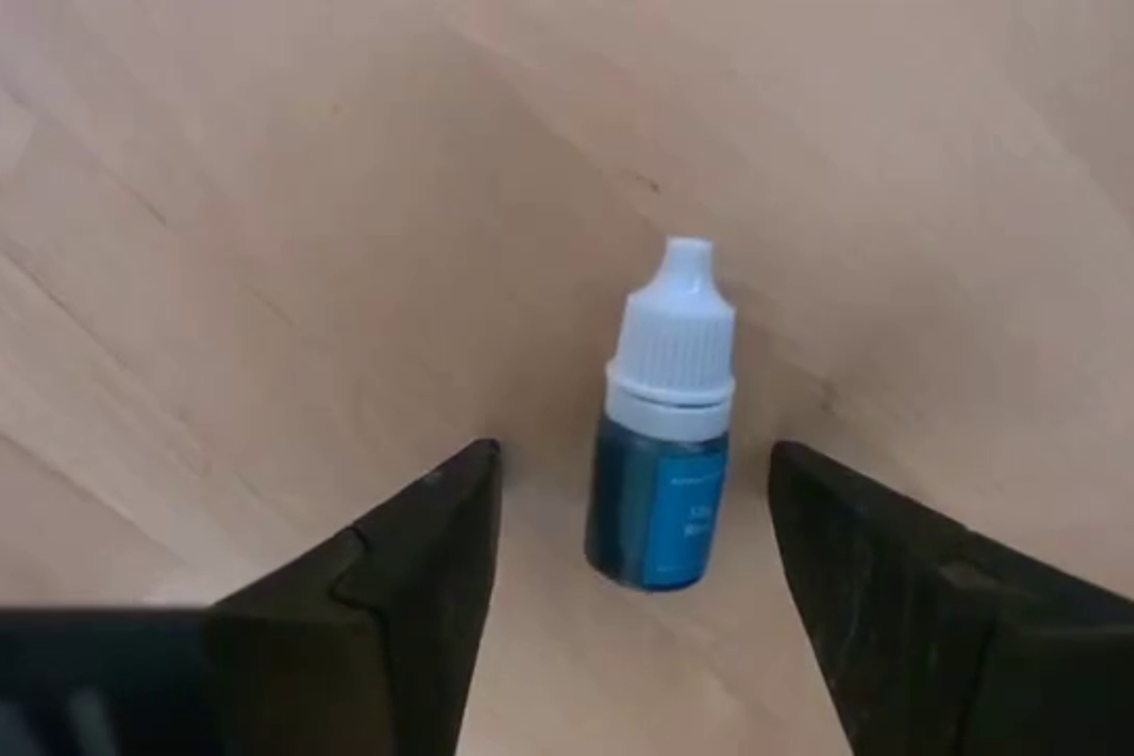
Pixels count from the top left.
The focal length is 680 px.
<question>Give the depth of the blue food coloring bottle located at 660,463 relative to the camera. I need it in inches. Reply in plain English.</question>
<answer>Along the camera's viewing axis, the blue food coloring bottle located at 660,463 is 3.5in out.</answer>
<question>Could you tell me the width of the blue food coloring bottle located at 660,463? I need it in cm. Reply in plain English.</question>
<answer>The true width of the blue food coloring bottle located at 660,463 is 1.6cm.</answer>
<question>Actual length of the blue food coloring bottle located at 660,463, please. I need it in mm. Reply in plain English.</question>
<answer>The longest visible dimension of the blue food coloring bottle located at 660,463 is 49mm.</answer>
